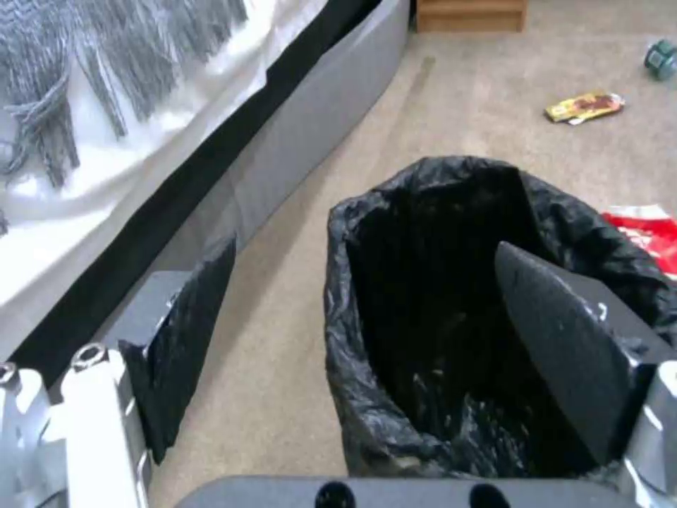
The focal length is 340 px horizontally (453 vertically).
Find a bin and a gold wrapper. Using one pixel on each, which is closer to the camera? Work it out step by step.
Bin: pixel (437, 295), depth ≈ 42.4 cm
Gold wrapper: pixel (584, 106), depth ≈ 88.5 cm
Depths: 42.4 < 88.5
Answer: bin
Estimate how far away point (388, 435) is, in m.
0.208
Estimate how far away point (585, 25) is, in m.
1.205
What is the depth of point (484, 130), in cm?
91.7
